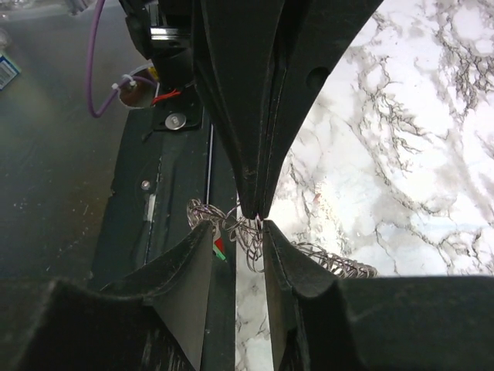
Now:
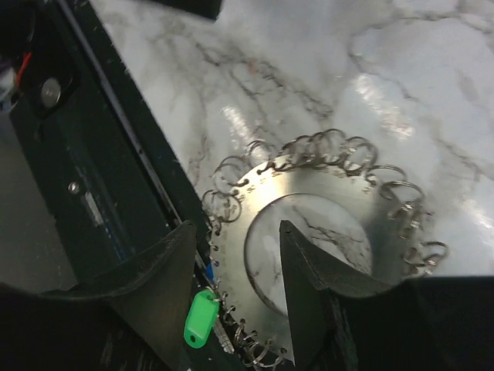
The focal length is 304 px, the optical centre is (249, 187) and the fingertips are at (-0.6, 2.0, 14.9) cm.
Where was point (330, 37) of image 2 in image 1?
[370, 214]
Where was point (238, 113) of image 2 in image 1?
[294, 217]
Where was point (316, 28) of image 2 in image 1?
[364, 204]
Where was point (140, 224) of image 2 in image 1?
[178, 240]
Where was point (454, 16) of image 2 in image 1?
[436, 247]
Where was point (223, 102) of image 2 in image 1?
[288, 205]
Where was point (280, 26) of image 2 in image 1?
[345, 189]
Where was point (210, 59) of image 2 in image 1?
[294, 177]
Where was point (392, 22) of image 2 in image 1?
[405, 228]
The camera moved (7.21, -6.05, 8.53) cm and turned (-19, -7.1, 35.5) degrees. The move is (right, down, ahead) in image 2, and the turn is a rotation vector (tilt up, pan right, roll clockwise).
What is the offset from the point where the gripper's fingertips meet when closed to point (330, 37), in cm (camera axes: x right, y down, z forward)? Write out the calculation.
In image 1: (370, 214)
Lens distortion: small
With the camera's turn undone = (370, 214) rotated by (19, 7.1, -35.5) degrees = (384, 17)
Parallax in x = 384 - 330 = 54 px
Pixels from centre = 384 - 249 = 135 px
Depth = (focal length × move right - pixels from centre × move ahead) / parallax = (304 × 7.21 - 135 × 8.53) / 54 = (2191.84 - 1151.55) / 54 = 1040.29 / 54 = 19.3 cm
Right of the camera = (x - centre x) × depth / focal length = (330 - 249) × 19.3 / 304 = 5.1 cm
Down from the camera = (y - centre y) × depth / focal length = (37 - 187) × 19.3 / 304 = -9.5 cm
Offset = (right, down, depth) - fingertips = (5.1, -9.5, 19.3) - (-0.6, 2.0, 14.9) = (5.7, -11.5, 4.4) cm
Is that point where the fingertips would close? no
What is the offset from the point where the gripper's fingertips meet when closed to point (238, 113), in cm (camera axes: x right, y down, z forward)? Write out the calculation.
In image 1: (294, 217)
Lens distortion: small
With the camera's turn undone = (294, 217) rotated by (19, 7.1, -35.5) degrees = (312, 74)
Parallax in x = 312 - 238 = 74 px
Pixels from centre = 312 - 249 = 63 px
Depth = (focal length × move right - pixels from centre × move ahead) / parallax = (304 × 7.21 - 63 × 8.53) / 74 = (2191.84 - 537.39) / 74 = 1654.45 / 74 = 22.4 cm
Right of the camera = (x - centre x) × depth / focal length = (238 - 249) × 22.4 / 304 = -0.8 cm
Down from the camera = (y - centre y) × depth / focal length = (113 - 187) × 22.4 / 304 = -5.5 cm
Offset = (right, down, depth) - fingertips = (-0.8, -5.5, 22.4) - (-0.6, 2.0, 14.9) = (-0.2, -7.5, 7.5) cm
Is that point where the fingertips would close? no
